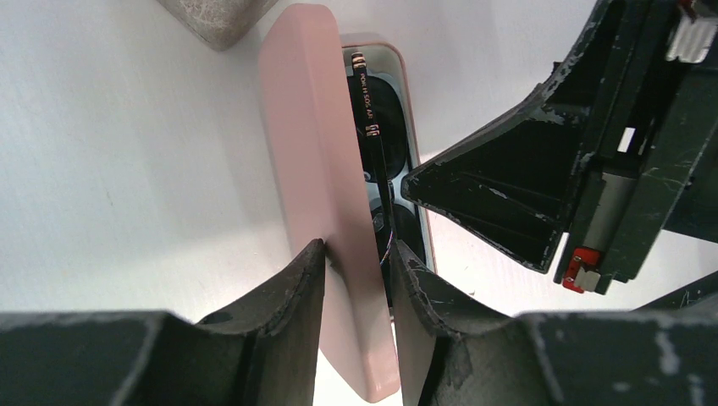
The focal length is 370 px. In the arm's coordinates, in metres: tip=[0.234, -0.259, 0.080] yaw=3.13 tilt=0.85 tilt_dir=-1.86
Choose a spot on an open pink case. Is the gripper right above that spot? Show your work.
Open pink case: pixel (309, 152)
Spot straight below the gripper: (356, 248)
Error right in the picture ≈ -0.018 m
Error up in the picture ≈ 0.039 m
Picture right, in the arm's axes = (cos(yaw), sin(yaw)) = (cos(3.13), sin(3.13)) = (-1.000, 0.012)
Picture up, in the arm's axes = (-sin(yaw), cos(yaw)) = (-0.012, -1.000)
Move = error right × picture right + error up × picture up = -0.018 × (-1.000, 0.012) + 0.039 × (-0.012, -1.000) = (0.018, -0.039) m
Goal = tip + move = (0.234, -0.259) + (0.018, -0.039) = (0.252, -0.298) m
Length of the move = √(0.018² + (-0.039)²) = 0.043 m
Lined up (within 0.02 m)? 0.043 ≥ 0.02, so no
